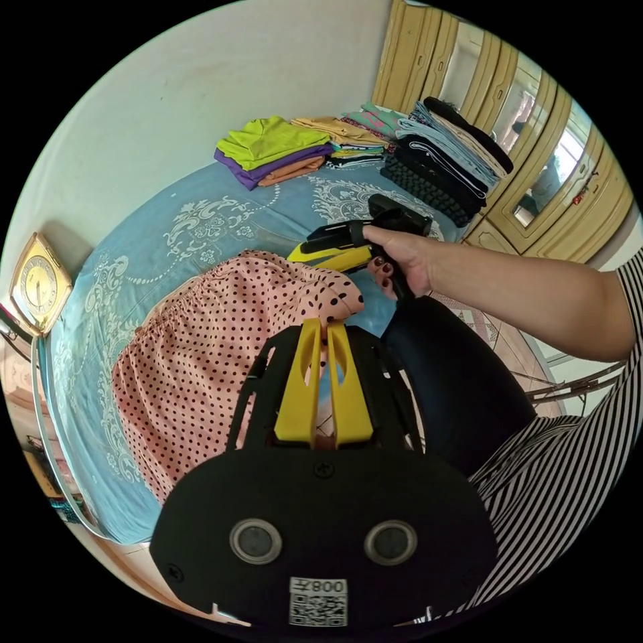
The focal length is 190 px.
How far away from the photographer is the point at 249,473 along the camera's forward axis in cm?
4.4

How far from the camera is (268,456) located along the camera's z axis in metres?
0.05

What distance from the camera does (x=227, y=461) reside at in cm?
4.6

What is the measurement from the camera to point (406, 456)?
48 millimetres

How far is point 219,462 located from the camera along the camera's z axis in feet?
0.15

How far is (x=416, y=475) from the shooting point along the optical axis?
0.04 metres

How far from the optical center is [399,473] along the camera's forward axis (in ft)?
0.14

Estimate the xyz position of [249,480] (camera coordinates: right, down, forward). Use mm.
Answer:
(-22, 46, 42)

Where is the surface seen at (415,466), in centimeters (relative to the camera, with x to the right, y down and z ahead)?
(2.9, 4.4, 4.5)

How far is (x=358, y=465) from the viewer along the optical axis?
4.7 cm

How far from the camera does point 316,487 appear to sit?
0.04m
